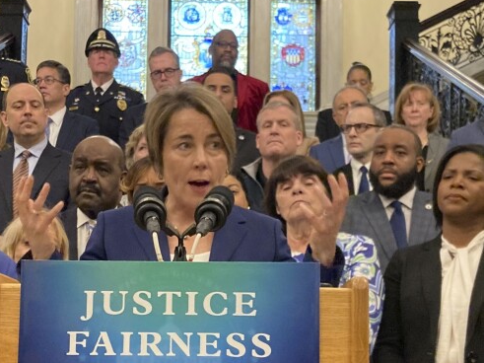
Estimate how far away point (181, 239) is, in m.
2.848
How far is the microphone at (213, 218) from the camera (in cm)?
283.0
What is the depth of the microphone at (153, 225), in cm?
285.9
